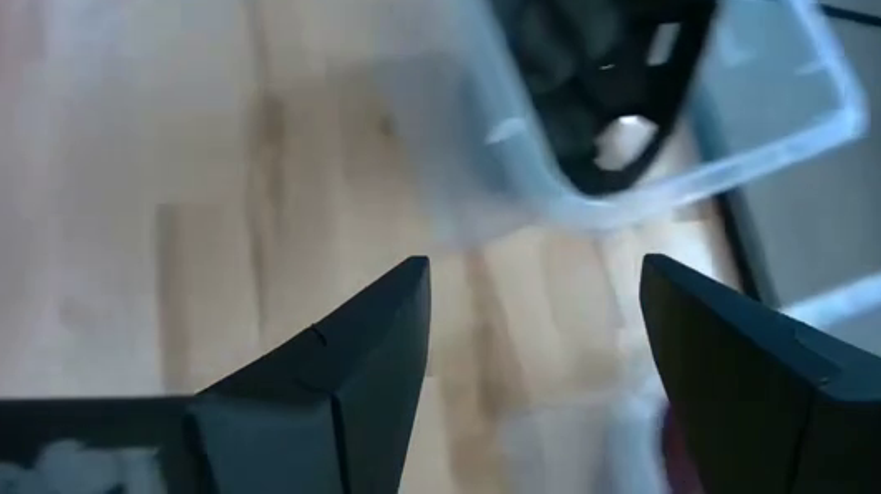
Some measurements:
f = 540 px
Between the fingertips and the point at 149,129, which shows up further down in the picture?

the fingertips

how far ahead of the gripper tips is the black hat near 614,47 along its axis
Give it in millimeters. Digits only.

251

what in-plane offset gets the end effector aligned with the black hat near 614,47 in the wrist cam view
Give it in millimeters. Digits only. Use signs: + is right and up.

62, 26

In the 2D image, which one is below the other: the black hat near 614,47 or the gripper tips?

the gripper tips

